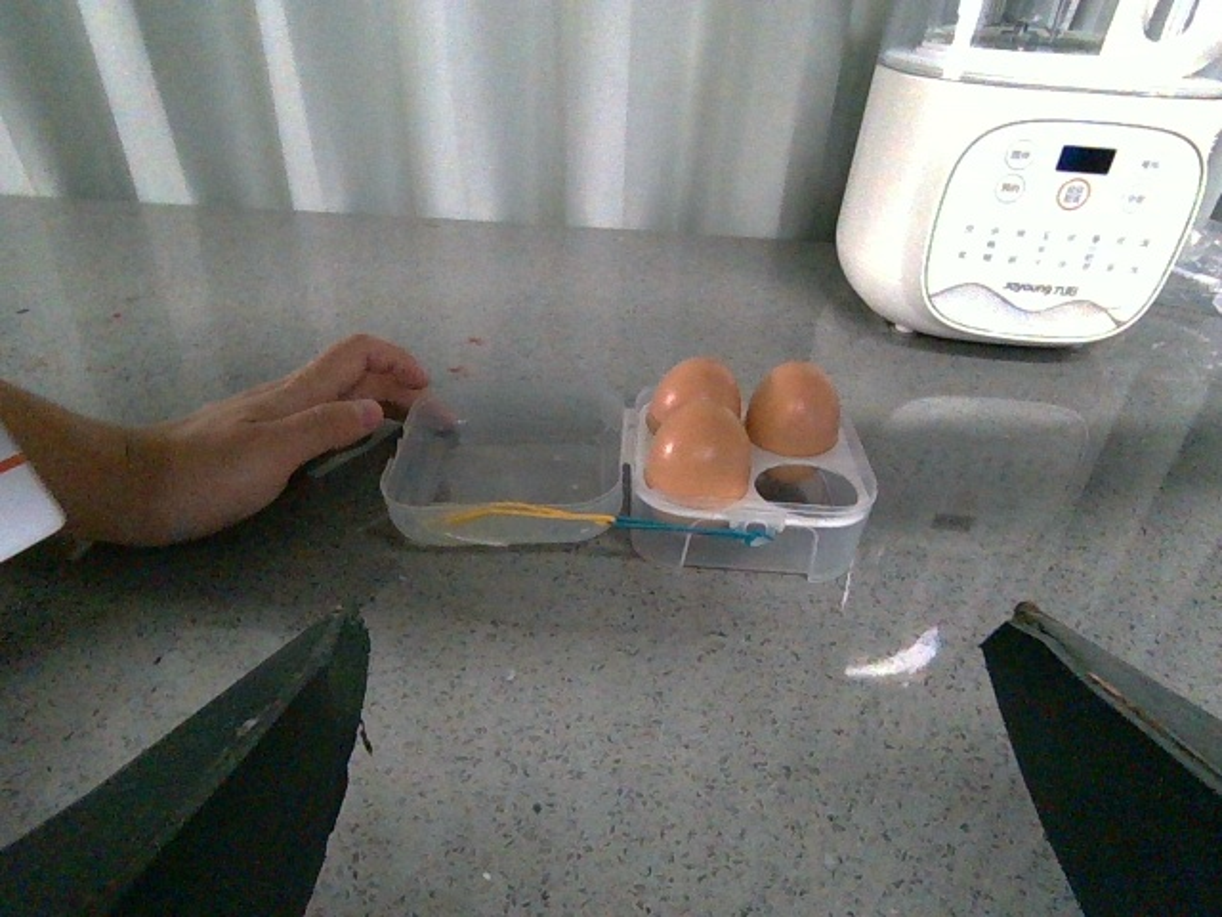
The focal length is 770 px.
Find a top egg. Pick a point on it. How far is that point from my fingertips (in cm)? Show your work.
Where the fingertips would meet: pixel (676, 631), depth ≈ 10.2 cm
Top egg: pixel (701, 377), depth ≈ 33.9 cm
Forward = object depth − fingertip depth = 33.9 − 10.2 = 23.7 cm
Right of the fingertips ≈ 3.2 cm
Down from the fingertips ≈ -6.3 cm
Distance = √(forward² + right² + down²) = √(23.7² + 3.2² + (-6.3)²) = 24.7 cm
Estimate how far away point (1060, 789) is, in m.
0.087
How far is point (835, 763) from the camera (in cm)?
24.3
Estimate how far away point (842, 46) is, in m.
0.658
